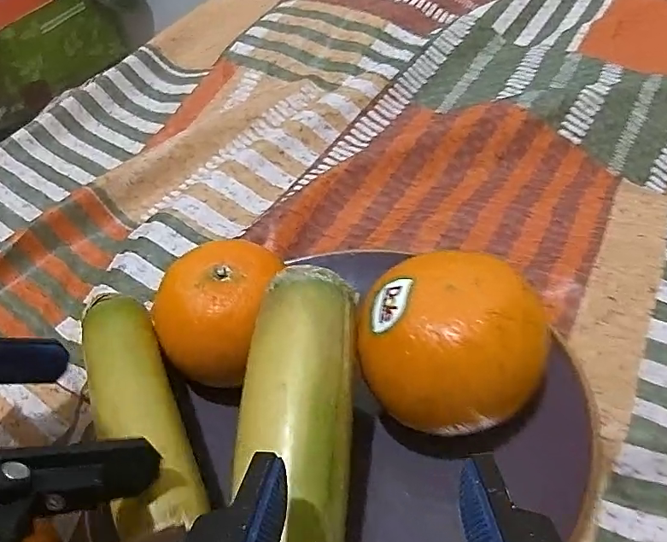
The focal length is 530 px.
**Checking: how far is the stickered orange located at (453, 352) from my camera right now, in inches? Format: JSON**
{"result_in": 6.1}

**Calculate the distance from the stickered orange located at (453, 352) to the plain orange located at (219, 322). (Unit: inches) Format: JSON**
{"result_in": 3.6}

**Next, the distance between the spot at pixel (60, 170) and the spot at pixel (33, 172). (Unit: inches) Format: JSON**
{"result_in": 0.9}

